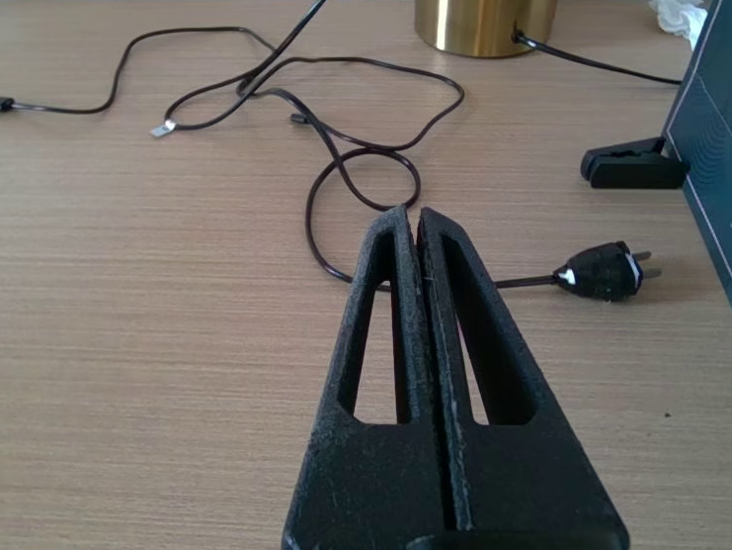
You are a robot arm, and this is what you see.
true distance the point at (x=317, y=85) to the point at (x=449, y=106): 10.6 centimeters
direct distance the point at (x=723, y=348)–the small black plug at pixel (x=599, y=271): 7.5 centimeters
more remote of the small black plug at pixel (x=599, y=271) and the point at (x=317, y=85): the point at (x=317, y=85)
the point at (x=172, y=209)–the point at (x=69, y=534) distance: 20.1 centimeters
more distant: the point at (x=723, y=348) or the point at (x=172, y=209): the point at (x=172, y=209)
